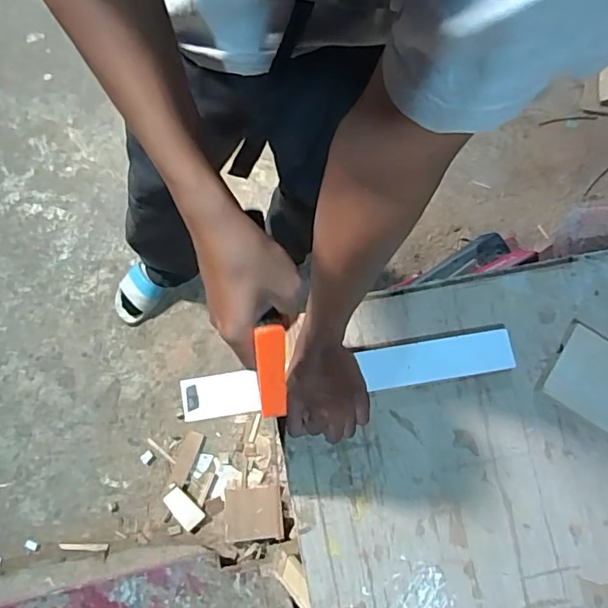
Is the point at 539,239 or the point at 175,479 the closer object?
the point at 175,479

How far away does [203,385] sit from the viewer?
0.588 m

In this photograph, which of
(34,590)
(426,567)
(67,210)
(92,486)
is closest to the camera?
(426,567)

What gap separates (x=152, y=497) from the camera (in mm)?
1201

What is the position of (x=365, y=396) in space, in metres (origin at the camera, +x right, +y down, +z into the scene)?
(0.070, 0.108, 0.598)

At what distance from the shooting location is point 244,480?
4.005ft

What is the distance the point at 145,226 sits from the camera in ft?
2.786

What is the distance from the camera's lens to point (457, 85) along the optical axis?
0.830 ft

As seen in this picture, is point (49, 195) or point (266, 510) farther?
point (49, 195)

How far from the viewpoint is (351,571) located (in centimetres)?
57.8

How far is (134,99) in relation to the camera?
0.337 meters

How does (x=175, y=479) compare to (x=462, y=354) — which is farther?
(x=175, y=479)

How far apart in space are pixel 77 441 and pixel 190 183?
106.8cm

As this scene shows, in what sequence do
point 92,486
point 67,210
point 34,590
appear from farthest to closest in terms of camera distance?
point 67,210
point 92,486
point 34,590

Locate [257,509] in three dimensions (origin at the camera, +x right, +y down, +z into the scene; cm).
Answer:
(-11.0, 47.6, 118.1)

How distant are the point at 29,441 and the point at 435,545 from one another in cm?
101.7

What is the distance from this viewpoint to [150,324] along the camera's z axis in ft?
4.210

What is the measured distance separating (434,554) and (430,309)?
11.11 inches

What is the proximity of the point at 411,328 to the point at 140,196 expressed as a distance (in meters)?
0.452

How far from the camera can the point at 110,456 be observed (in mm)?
1208

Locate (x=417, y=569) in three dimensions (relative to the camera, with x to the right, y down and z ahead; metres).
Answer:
(0.127, 0.297, 0.582)

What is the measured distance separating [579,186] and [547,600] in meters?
1.183

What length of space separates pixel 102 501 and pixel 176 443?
21.4 centimetres
